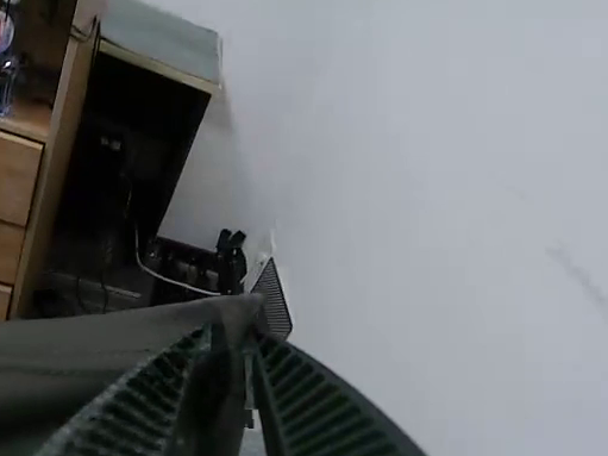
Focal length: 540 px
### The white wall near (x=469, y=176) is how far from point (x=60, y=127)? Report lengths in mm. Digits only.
641

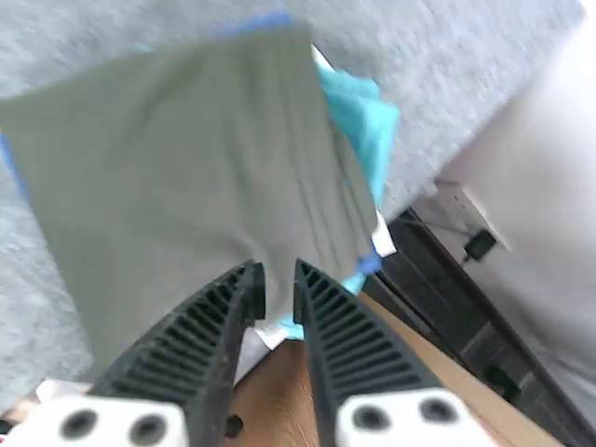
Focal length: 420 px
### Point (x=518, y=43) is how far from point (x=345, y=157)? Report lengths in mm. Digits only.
181

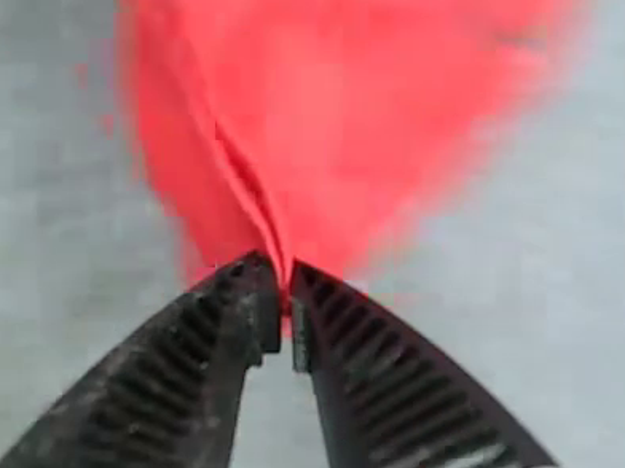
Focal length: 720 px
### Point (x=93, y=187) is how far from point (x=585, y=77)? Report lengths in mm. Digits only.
164

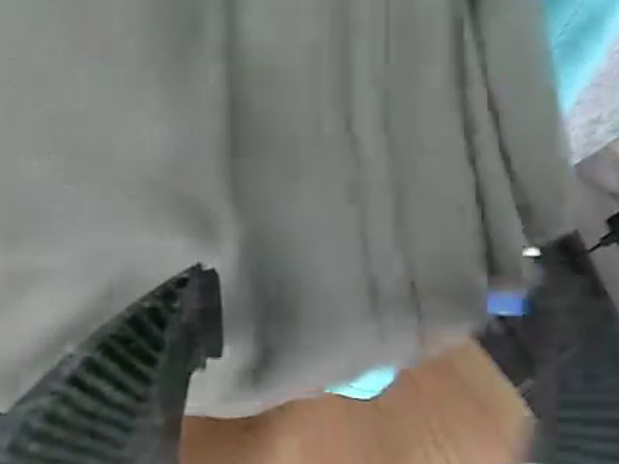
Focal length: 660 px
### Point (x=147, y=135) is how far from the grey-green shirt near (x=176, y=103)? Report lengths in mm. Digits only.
13

